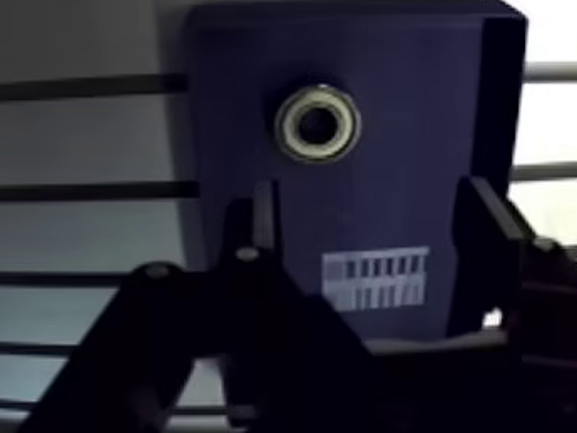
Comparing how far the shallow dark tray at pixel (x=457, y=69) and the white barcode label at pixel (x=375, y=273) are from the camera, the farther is the white barcode label.
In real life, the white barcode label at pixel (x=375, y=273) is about 2.0 in long.
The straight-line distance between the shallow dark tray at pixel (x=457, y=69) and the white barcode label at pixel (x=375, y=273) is 4.1 in.
